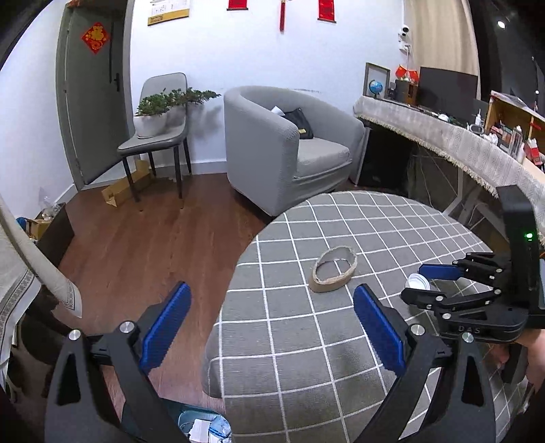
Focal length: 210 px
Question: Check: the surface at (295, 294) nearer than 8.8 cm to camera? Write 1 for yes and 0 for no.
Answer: 0

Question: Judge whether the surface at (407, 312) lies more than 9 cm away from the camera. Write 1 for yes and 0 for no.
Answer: 1

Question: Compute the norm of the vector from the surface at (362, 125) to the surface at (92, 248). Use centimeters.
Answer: ~171.7 cm

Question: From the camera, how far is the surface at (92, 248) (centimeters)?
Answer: ~86.2 cm

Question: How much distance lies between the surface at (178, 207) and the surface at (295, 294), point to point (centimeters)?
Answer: ~118.1 cm

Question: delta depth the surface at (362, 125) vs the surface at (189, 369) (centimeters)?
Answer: ~54.1 cm

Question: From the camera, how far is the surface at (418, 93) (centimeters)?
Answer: ~110.3 cm

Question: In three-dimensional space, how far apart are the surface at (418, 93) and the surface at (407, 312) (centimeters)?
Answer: ~180.9 cm

